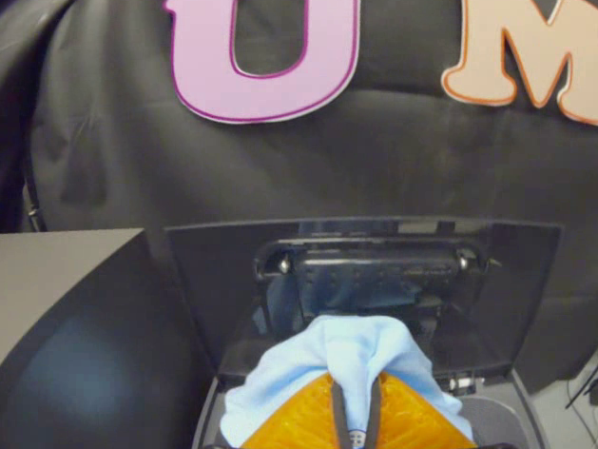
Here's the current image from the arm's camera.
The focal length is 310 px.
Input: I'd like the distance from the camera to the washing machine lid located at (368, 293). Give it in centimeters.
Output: 24.9 centimeters
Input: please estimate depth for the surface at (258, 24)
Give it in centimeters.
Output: 34.8 centimeters
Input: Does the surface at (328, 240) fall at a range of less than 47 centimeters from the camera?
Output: yes
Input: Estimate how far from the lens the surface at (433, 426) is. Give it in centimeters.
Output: 7.1 centimeters
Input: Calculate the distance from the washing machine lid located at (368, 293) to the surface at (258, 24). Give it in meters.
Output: 0.420 meters
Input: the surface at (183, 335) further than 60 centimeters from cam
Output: no
